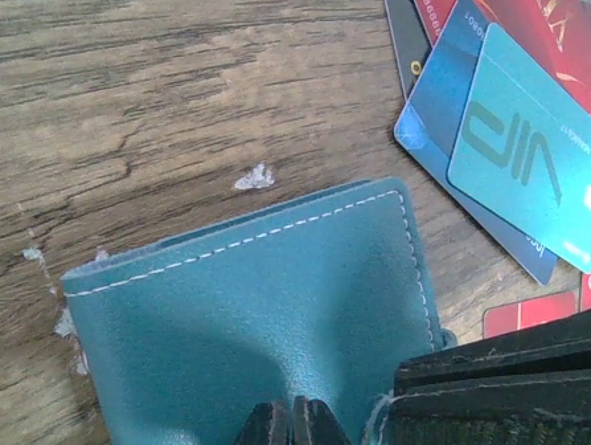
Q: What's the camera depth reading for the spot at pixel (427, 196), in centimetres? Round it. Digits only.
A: 15
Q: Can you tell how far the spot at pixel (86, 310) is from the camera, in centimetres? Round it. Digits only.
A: 8
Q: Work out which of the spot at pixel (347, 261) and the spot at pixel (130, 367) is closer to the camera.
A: spot at pixel (130, 367)
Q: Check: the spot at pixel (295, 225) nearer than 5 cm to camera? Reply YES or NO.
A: NO
